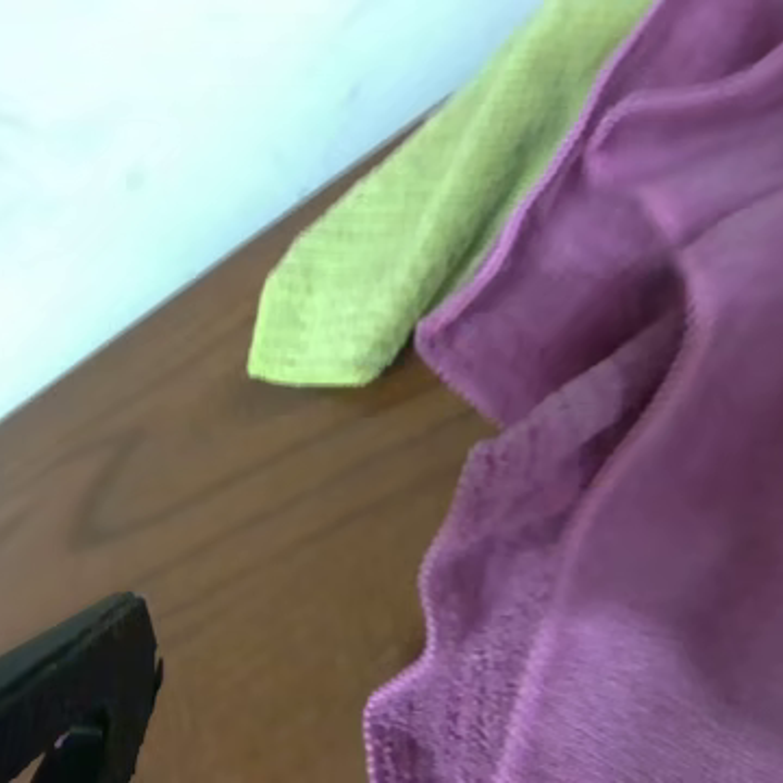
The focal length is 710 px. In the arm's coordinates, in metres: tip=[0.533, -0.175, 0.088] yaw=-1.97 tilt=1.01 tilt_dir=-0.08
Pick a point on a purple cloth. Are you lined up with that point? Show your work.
Purple cloth: at (757, 327)
Where the gripper would land, going straight down: (622, 699)
Gap right in the picture ≈ 0.044 m
Gap up in the picture ≈ 0.077 m
Picture right, in the arm's axes = (cos(yaw), sin(yaw)) = (cos(-1.97), sin(-1.97)) = (-0.389, -0.921)
Picture up, in the arm's axes = (-sin(yaw), cos(yaw)) = (0.921, -0.389)
Move = gap right × picture right + gap up × picture up = 0.044 × (-0.389, -0.921) + 0.077 × (0.921, -0.389) = (0.054, -0.070) m
Goal = tip + move = (0.533, -0.175) + (0.054, -0.070) = (0.587, -0.245) m
Length of the move = √(0.054² + (-0.070)²) = 0.088 m
Lined up (within 0.02 m)? 0.088 ≥ 0.02, so no
